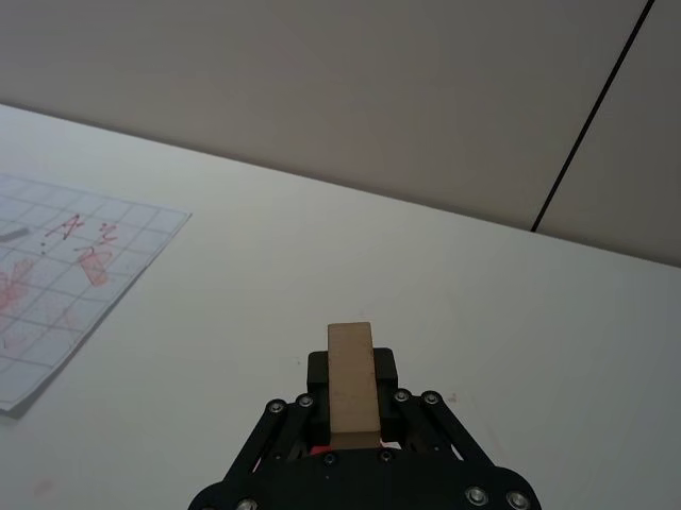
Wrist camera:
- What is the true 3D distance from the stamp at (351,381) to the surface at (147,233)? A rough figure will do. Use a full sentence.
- The 3D distance between the stamp at (351,381) and the surface at (147,233) comes to 264 millimetres.
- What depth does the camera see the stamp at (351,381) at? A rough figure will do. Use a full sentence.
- The z-distance from the camera to the stamp at (351,381) is 149 millimetres.
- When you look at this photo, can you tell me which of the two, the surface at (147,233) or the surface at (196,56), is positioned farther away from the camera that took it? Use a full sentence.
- Of the surface at (147,233) and the surface at (196,56), the camera is farther from the surface at (196,56).
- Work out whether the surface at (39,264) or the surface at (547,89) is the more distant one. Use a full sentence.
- Between the surface at (39,264) and the surface at (547,89), the object deeper in the scene is the surface at (547,89).
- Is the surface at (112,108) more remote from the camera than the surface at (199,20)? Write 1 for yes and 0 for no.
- 1
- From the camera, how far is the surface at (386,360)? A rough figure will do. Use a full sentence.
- The camera sees the surface at (386,360) at a depth of 157 millimetres.
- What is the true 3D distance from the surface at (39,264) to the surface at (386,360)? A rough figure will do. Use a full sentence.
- distance from the surface at (39,264) to the surface at (386,360) is roughly 291 millimetres
